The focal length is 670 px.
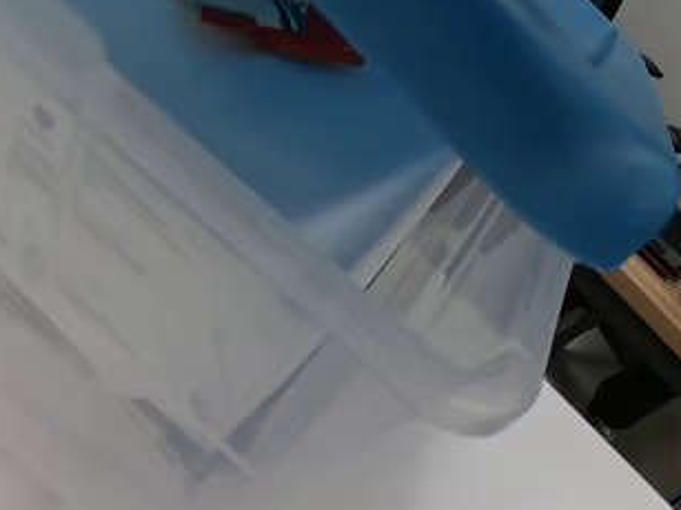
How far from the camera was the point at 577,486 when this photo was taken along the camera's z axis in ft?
1.55

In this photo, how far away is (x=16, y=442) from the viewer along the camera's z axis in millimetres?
282

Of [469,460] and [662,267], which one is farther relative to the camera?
[662,267]

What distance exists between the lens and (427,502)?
38.7 centimetres

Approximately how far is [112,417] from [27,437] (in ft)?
0.11

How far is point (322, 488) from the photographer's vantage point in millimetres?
353

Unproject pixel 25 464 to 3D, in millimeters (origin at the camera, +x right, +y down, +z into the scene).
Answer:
(-129, 86, 280)

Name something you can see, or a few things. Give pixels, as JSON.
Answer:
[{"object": "lid", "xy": [522, 114]}]

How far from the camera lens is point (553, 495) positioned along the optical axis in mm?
451

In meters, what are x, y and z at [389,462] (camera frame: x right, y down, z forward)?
(0.028, 0.120, 0.389)

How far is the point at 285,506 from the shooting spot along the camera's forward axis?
13.21 inches

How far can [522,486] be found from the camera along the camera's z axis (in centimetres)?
44.0

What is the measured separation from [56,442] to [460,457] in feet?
0.80

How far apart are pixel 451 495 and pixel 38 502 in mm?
230

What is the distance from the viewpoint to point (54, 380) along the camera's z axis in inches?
11.64

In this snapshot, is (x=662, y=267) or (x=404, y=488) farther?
(x=662, y=267)

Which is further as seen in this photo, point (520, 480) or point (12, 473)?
point (520, 480)

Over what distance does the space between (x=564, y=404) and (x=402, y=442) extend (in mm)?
181
